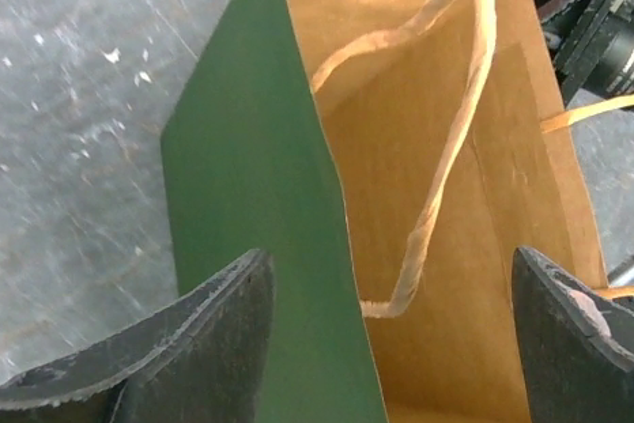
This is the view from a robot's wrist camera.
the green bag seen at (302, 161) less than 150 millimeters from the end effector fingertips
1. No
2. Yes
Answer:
2
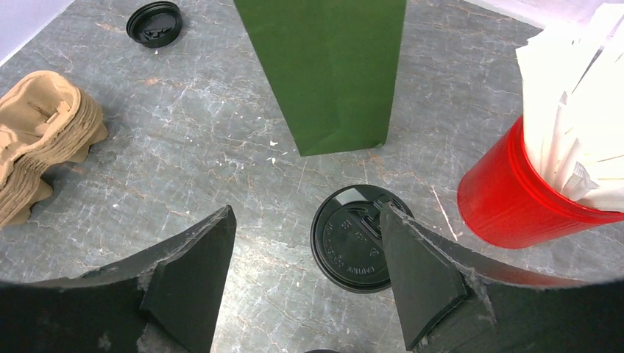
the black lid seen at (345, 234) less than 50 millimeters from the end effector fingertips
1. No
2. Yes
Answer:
1
